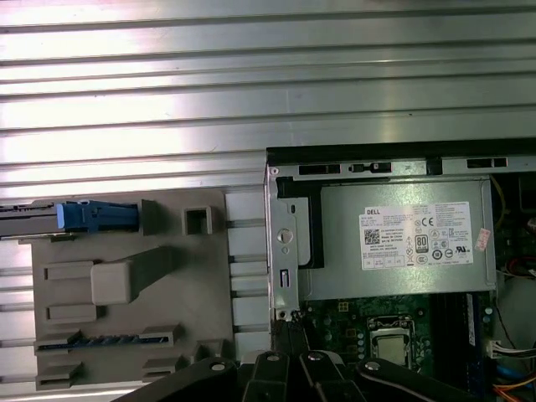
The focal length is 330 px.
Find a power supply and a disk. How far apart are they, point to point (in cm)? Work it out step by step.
Power supply: at (402, 243), depth ≈ 22.4 cm
Disk: at (76, 216), depth ≈ 22.3 cm
Difference across the image ≈ 22.2 cm
Depth difference = 22.4 - 22.3 = 0.1 cm
Distance = √(difference across the image² + depth difference²) = √(22.2² + 0.1²) = 22.2 cm
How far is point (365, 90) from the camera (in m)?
0.389
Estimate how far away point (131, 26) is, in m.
0.383
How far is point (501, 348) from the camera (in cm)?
33.8
